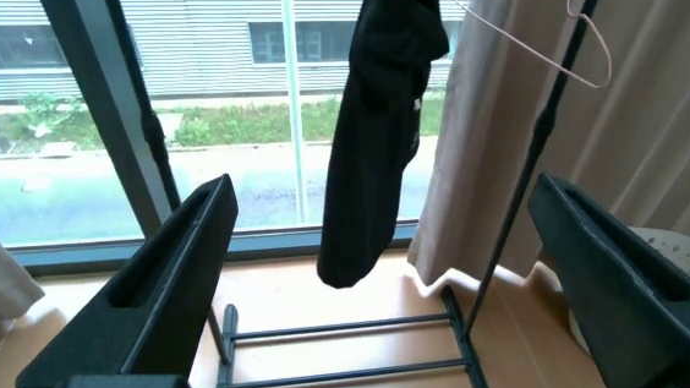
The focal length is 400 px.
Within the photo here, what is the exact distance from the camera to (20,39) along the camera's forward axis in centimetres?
107.9

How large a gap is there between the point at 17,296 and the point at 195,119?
2.744 ft

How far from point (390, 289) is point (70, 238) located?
3.985 feet

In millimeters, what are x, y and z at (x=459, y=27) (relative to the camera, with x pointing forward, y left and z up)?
(1111, -319, 464)

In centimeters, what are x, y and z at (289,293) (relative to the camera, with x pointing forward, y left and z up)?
(143.6, 19.9, -35.7)

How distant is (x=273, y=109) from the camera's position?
1.282 meters

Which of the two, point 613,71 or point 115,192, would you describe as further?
point 115,192

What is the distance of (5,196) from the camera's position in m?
1.374

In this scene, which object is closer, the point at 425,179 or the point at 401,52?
the point at 401,52

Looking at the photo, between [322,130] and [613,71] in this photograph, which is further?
[322,130]

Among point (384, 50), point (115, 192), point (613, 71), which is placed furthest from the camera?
point (115, 192)

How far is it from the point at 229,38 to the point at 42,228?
1022 mm

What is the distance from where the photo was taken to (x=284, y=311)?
1.377 metres

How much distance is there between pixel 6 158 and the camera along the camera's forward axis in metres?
1.290

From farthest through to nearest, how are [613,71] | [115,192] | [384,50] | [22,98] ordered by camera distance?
[115,192], [22,98], [613,71], [384,50]

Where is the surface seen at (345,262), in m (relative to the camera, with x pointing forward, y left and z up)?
(0.674, -0.001, -0.116)

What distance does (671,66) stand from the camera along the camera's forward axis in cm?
101.0

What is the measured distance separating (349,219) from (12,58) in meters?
1.103

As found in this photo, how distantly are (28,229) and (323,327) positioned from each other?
3.725 feet

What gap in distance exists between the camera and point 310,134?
1355 mm

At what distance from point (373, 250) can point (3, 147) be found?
4.212 feet

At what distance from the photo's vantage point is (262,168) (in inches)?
55.83

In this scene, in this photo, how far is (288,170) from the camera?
143.4 cm
